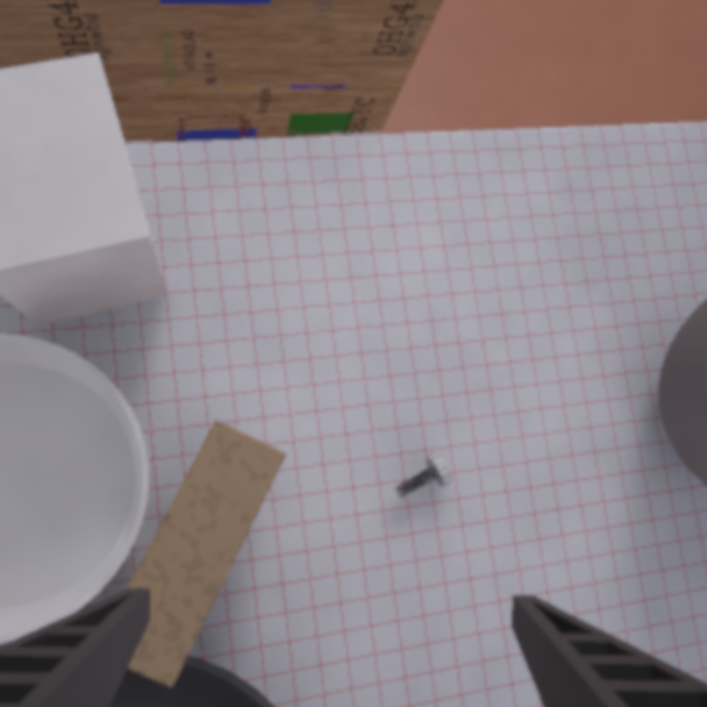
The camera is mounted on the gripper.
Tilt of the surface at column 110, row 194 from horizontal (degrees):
0 deg
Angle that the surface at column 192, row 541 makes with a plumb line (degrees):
90 deg
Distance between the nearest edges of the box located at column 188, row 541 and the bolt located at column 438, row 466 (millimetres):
52 mm
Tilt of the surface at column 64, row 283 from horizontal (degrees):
90 deg
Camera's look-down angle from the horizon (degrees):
76 deg
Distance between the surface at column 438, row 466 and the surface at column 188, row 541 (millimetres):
121 mm
